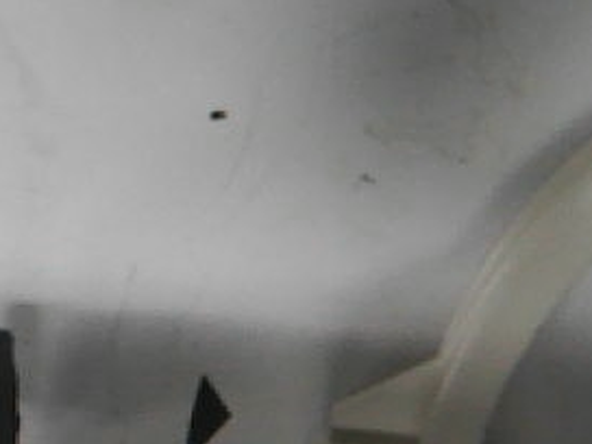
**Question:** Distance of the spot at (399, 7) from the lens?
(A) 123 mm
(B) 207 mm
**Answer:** A

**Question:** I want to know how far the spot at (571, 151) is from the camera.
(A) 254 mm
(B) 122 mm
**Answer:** B

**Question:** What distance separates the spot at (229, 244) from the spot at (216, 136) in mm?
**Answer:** 13 mm.

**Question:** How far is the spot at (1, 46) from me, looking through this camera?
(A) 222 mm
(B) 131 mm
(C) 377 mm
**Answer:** B

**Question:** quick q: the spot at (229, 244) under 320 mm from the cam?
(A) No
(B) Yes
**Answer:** B

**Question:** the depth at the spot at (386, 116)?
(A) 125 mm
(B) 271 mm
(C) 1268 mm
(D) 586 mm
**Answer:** A

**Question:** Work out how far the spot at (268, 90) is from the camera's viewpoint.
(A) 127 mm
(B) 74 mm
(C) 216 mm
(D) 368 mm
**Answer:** A

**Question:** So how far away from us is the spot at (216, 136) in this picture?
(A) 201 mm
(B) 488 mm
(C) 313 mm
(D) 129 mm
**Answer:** D

